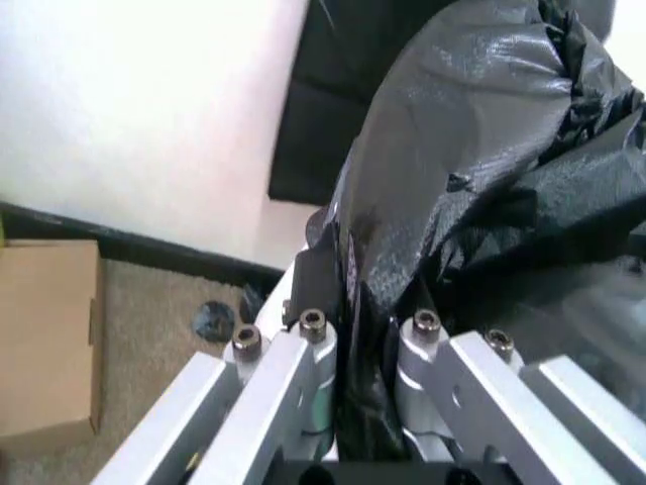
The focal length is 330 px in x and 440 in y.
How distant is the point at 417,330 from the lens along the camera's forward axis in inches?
3.45

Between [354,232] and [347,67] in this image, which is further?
[347,67]

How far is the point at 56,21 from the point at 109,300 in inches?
11.16

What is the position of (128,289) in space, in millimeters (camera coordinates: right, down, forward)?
(-292, 52, 493)

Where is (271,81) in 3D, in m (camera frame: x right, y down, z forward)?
(-0.055, -0.132, 0.355)

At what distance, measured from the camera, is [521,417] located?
0.060 meters

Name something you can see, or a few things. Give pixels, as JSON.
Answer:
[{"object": "garbage bag", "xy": [444, 192]}]

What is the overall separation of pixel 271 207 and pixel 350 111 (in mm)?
170

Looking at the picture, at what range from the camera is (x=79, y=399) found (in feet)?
1.185

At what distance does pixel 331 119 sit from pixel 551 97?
0.256 metres

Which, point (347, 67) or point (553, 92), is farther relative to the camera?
point (347, 67)

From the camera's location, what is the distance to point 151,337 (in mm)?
475

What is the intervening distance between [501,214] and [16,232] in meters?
0.580

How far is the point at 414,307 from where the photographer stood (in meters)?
0.097

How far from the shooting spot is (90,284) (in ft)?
1.383

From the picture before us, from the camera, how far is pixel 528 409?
0.203 ft

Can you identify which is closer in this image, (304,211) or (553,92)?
(553,92)

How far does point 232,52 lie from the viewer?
1.094 feet
